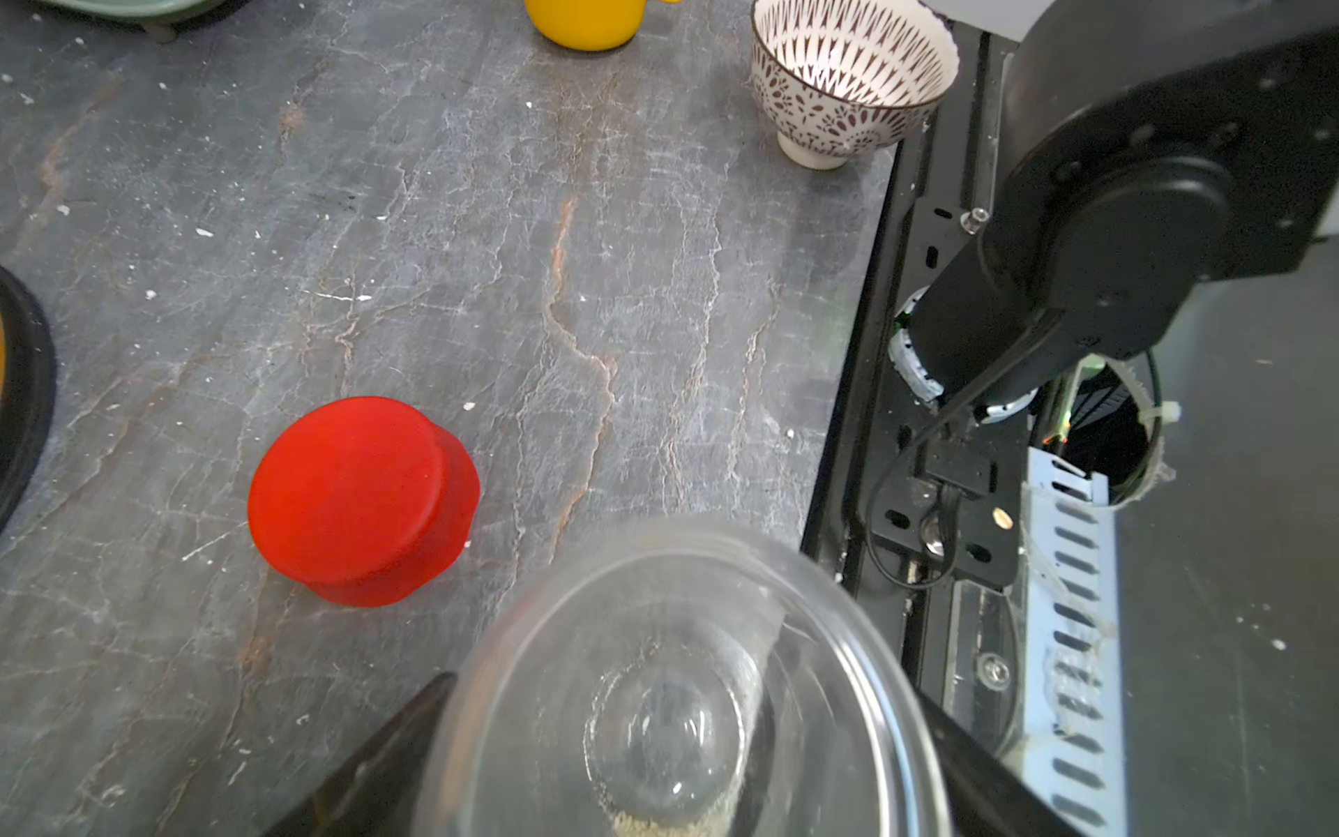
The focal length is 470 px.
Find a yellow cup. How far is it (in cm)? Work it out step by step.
Pixel: (583, 33)
Opposite edges: (535, 25), (639, 25)
Size in pixels = 639 − 535 = 104 px
Actual size ≈ 6.8 cm
Depth = focal length × actual size / size in pixels = 470 × 6.8 / 104 = 30.7 cm
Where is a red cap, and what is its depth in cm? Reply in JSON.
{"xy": [365, 486], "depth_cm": 16.3}
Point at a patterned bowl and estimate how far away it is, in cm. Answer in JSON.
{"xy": [853, 62], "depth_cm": 29.2}
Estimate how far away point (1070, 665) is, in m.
0.19
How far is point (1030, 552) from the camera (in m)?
0.20
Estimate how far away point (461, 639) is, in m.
0.17
